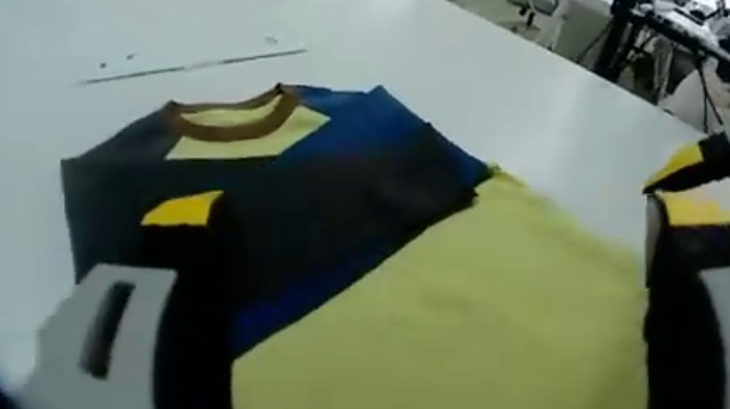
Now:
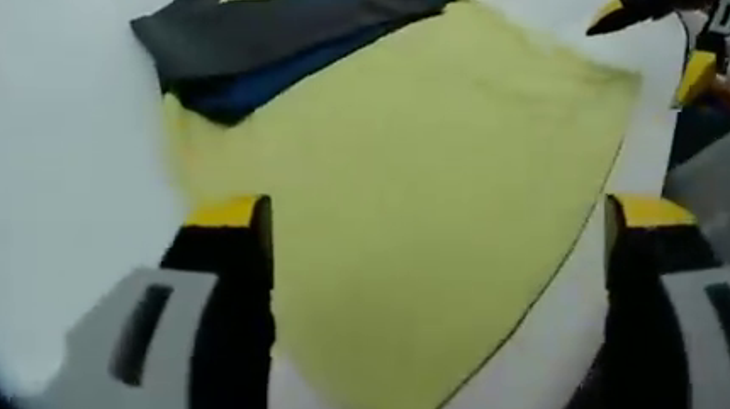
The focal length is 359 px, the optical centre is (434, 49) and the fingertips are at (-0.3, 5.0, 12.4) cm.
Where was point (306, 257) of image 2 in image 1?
out of view
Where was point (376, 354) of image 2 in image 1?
out of view
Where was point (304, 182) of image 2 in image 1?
out of view
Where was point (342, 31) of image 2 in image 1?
[329, 248]
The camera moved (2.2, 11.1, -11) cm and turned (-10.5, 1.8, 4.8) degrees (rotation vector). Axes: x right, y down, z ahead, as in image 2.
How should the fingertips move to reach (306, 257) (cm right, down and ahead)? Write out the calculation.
In image 1: out of view, so can't triangulate
Depth ≈ 14.9 cm
Right of the camera ≈ -6.4 cm
Down from the camera ≈ 10.4 cm
Offset = (right, down, depth) - fingertips = (-6.4, 10.4, 14.9) - (-0.3, 5.0, 12.4) = (-6.1, 5.4, 2.5) cm
Between the fingers? no
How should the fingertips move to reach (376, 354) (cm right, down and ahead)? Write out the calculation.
In image 1: out of view, so can't triangulate
Depth ≈ 11.3 cm
Right of the camera ≈ -2.6 cm
Down from the camera ≈ 13.4 cm
Offset = (right, down, depth) - fingertips = (-2.6, 13.4, 11.3) - (-0.3, 5.0, 12.4) = (-2.3, 8.4, -1.1) cm
Between the fingers? no
